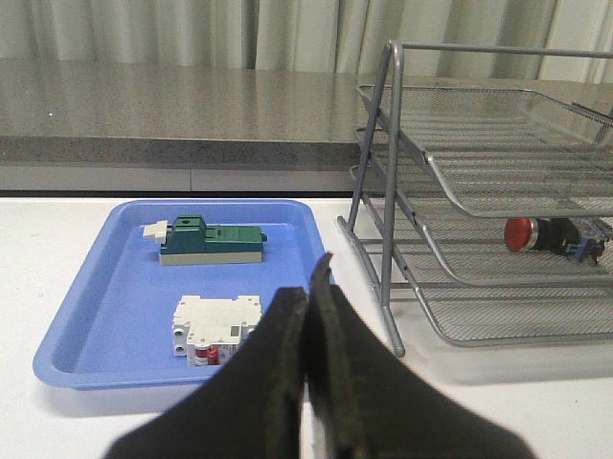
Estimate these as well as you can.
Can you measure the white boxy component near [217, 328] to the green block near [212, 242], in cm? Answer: Estimated: 15.1 cm.
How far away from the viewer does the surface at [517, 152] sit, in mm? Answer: I'd estimate 505 mm.
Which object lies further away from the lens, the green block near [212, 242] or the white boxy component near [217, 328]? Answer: The green block, I'd say.
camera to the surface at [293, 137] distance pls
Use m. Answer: That's 0.701 m.
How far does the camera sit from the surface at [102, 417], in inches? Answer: Estimated at 14.2 in.
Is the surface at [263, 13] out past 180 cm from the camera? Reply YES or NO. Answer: NO.
